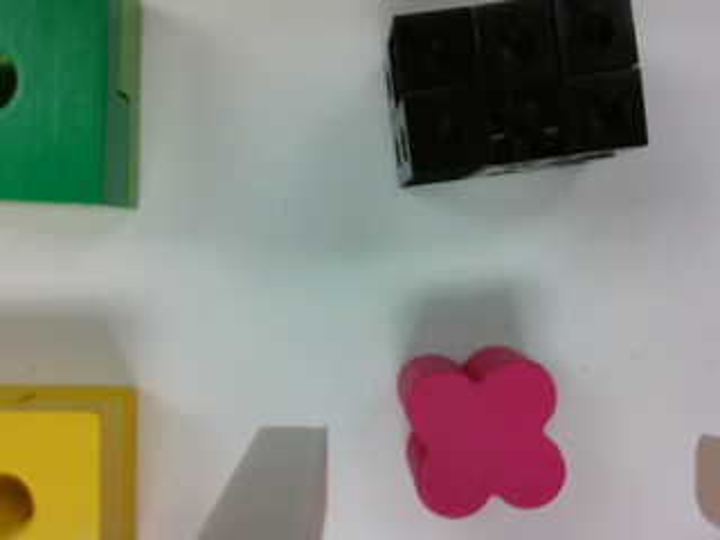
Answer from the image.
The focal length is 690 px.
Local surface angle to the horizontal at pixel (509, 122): 5 deg
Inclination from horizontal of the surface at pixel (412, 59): 4 deg
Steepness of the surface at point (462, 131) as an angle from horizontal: 2 deg
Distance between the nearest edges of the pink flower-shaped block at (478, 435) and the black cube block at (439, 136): 5 cm
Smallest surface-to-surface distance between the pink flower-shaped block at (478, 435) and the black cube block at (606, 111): 5 cm
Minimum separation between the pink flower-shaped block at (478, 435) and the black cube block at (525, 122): 5 cm
